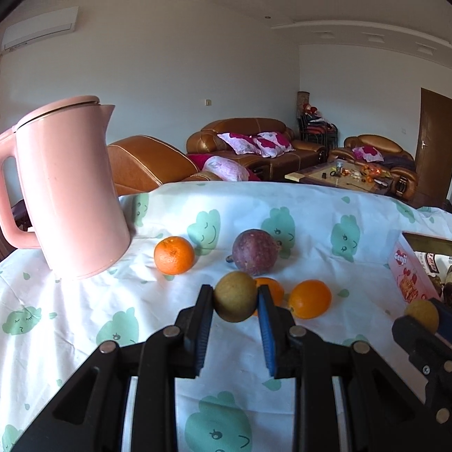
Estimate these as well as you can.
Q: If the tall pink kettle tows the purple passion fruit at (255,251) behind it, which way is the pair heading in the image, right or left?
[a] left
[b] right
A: [a] left
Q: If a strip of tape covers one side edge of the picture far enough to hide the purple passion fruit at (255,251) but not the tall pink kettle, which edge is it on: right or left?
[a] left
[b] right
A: [b] right
